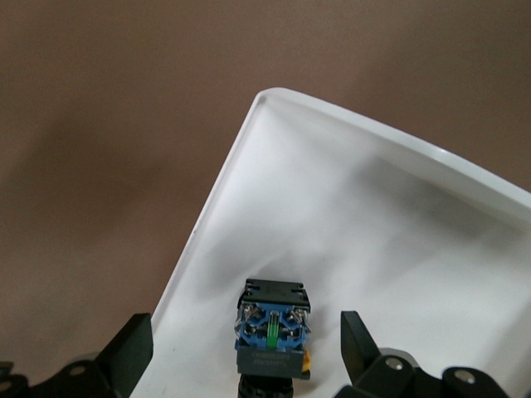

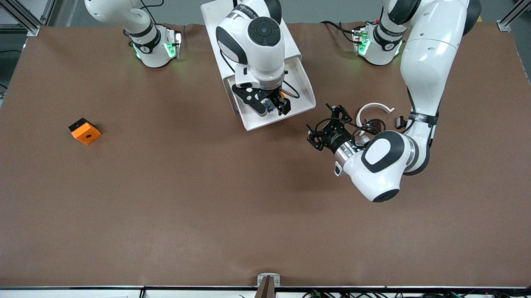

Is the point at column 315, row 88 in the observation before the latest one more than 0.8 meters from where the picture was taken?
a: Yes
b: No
b

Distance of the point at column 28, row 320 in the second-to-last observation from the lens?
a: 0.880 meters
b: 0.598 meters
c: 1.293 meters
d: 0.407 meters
d

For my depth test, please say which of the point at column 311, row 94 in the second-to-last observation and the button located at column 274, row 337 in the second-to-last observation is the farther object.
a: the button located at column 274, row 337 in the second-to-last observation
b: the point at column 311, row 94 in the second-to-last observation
b

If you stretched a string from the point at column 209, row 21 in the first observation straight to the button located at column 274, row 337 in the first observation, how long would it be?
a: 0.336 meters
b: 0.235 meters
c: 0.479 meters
a

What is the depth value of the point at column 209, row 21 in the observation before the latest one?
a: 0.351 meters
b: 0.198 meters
a

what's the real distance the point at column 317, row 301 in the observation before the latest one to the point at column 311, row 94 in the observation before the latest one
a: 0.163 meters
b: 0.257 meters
b

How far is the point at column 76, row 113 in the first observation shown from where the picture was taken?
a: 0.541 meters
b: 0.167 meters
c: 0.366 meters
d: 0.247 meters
c

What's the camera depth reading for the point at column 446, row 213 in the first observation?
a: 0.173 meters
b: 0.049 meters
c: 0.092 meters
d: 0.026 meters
a

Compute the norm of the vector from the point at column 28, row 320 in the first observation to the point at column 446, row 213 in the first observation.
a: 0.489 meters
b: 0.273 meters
a

